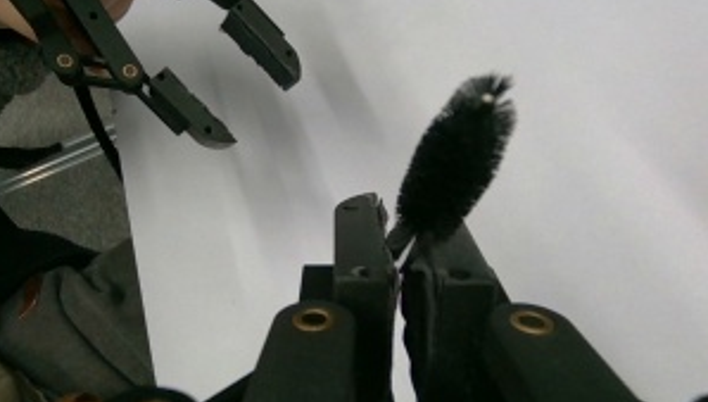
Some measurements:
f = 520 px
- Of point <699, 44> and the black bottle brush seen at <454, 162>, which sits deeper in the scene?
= point <699, 44>
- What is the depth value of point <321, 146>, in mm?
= 278
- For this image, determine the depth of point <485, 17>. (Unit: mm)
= 299
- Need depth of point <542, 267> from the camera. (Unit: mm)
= 222
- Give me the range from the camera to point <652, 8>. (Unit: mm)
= 276
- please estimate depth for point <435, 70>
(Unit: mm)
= 288
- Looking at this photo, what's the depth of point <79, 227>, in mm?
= 1175
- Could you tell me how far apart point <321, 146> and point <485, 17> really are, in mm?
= 122
